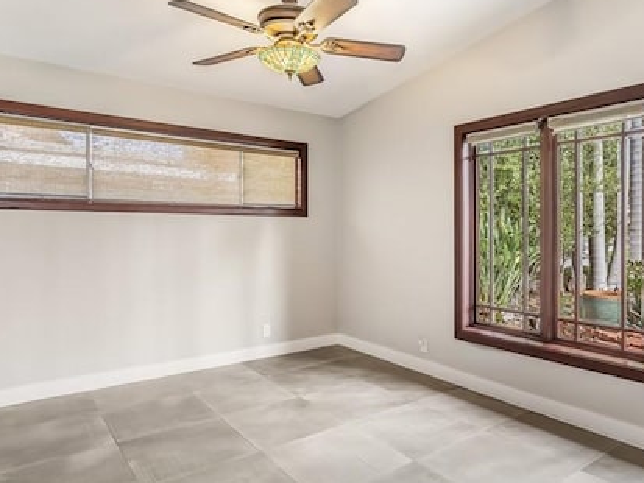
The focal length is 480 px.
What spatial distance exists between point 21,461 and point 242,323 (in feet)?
7.62

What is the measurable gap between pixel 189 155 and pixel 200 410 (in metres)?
2.39

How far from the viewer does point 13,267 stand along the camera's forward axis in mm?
4011

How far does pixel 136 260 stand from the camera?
453 cm

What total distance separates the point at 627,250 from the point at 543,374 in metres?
1.10

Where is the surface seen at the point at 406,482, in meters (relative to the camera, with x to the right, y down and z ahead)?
(0.47, 1.32, 2.61)

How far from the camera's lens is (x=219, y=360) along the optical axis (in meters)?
4.96

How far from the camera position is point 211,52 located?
3.99 metres

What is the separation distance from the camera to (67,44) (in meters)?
3.80

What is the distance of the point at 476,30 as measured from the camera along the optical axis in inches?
147

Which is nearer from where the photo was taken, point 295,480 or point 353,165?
point 295,480

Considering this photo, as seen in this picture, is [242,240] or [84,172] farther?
[242,240]

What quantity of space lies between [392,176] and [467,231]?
1122 mm

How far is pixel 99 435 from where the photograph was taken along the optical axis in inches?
133

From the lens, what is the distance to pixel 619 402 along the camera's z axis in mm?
2975

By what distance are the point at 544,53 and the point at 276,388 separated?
3476 millimetres

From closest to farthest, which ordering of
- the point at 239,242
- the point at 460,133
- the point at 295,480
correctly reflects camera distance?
the point at 295,480 < the point at 460,133 < the point at 239,242

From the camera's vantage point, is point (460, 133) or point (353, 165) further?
point (353, 165)

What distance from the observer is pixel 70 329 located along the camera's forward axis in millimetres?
4250

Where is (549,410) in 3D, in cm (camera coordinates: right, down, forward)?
(169, 125, 339)

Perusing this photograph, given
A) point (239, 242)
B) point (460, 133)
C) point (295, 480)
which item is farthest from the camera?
point (239, 242)

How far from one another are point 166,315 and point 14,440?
155 centimetres

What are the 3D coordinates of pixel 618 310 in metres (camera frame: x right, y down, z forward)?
(2.07, 0.48, 3.15)
